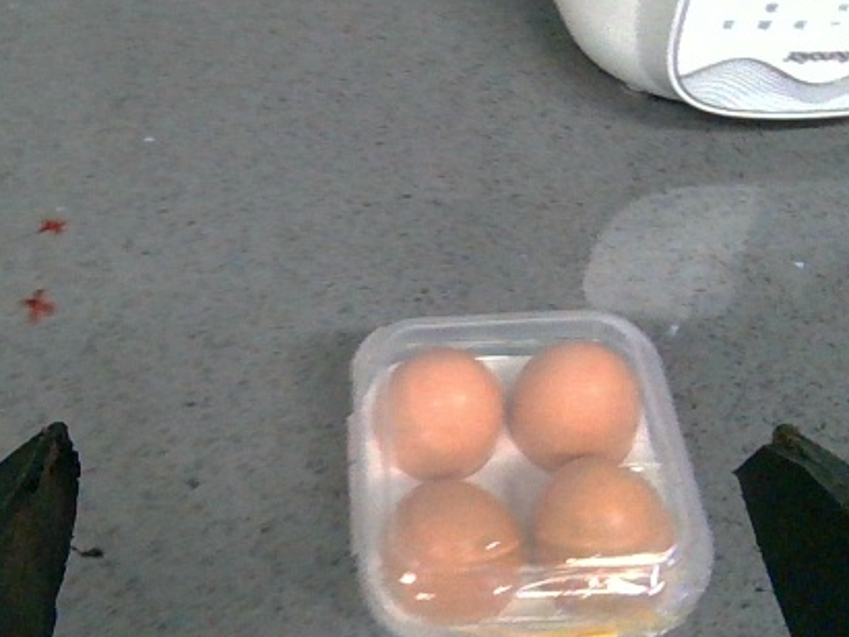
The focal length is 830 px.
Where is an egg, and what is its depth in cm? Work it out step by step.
Position in the image: (575, 402)
Endpoints: (511, 409), (639, 397)
Span in pixels = sqrt((639 - 511)**2 + (409 - 397)**2) = 129 px
Actual span ~ 3.9 cm
Distance = focal length * actual span / span in pixels = 830 * 3.9 / 129 = 25.1 cm
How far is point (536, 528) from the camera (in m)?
0.23
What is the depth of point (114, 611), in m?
0.27
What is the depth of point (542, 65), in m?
0.45
